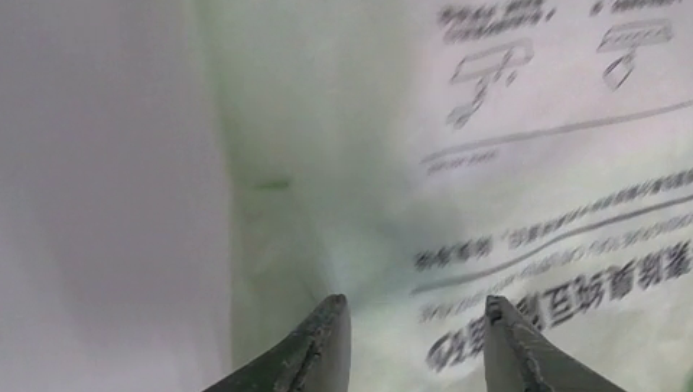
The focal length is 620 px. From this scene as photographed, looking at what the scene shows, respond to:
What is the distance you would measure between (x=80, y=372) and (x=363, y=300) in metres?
0.06

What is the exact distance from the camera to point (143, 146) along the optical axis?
0.13 m

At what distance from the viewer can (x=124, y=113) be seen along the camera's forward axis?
129 millimetres

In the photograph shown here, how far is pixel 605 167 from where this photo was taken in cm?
16.9

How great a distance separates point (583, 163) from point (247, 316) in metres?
0.10

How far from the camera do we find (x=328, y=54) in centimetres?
13.5

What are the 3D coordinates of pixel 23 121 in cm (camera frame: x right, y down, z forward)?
(-5.9, -1.4, 12.4)

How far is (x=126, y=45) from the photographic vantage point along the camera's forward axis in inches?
5.02

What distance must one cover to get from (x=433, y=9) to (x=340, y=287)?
0.221 ft

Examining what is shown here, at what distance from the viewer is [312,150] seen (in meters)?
0.14

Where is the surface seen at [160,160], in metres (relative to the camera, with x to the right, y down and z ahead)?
(-0.037, -0.007, 0.133)

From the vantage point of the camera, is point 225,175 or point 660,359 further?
point 660,359

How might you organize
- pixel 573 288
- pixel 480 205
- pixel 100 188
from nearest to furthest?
pixel 100 188 → pixel 480 205 → pixel 573 288

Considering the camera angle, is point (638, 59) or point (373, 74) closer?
point (373, 74)

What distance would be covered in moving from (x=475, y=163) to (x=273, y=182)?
1.92 inches

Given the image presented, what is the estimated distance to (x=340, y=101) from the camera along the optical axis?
13.8cm

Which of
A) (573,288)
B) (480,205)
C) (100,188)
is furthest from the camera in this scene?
(573,288)

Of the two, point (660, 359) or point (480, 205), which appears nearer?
point (480, 205)

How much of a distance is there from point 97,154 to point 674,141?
6.14 inches

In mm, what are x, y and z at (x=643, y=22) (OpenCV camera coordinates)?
(78, -46, 158)

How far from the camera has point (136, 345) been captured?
0.454 feet

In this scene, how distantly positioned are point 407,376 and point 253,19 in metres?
0.10

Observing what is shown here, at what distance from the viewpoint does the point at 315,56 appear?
135 mm
